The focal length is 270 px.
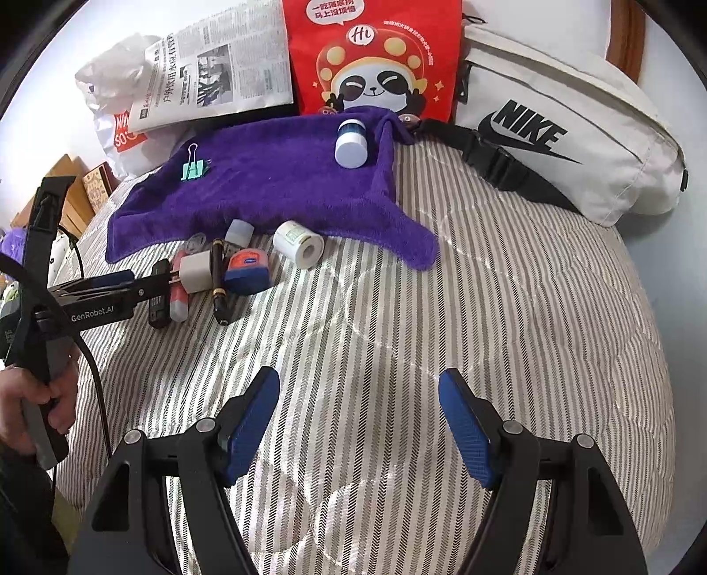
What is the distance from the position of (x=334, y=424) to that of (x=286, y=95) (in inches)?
16.01

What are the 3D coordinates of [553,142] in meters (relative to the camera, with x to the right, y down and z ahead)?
(0.222, -0.180, 0.212)

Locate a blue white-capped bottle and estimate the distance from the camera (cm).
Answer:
(351, 144), 25.5 cm

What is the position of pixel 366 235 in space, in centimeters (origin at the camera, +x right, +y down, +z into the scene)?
(0.6, -5.2, 21.7)

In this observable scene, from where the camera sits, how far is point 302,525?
0.12m

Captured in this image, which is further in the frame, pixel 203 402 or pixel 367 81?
pixel 367 81

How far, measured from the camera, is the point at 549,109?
191 mm

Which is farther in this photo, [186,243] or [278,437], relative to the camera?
[186,243]

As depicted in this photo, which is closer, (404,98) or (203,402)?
(203,402)

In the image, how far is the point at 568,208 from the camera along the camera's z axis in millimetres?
247

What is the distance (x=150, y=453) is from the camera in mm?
54

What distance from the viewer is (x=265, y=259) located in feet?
0.68

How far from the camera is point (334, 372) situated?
16.9cm

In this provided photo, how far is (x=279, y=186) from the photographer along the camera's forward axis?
27.2 centimetres

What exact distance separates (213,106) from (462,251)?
0.40 m

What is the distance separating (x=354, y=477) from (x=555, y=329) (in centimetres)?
18.0

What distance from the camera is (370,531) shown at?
0.378ft

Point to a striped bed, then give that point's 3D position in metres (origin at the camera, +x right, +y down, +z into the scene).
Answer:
(486, 309), at (0.094, 0.007, 0.187)

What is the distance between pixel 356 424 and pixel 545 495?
139 mm
